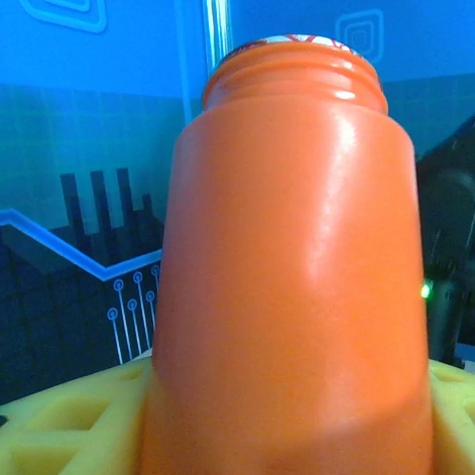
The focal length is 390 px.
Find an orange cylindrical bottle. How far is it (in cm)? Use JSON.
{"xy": [289, 357], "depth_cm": 5.5}
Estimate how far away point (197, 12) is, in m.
0.682
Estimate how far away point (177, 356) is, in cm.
6.1
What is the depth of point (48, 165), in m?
0.483
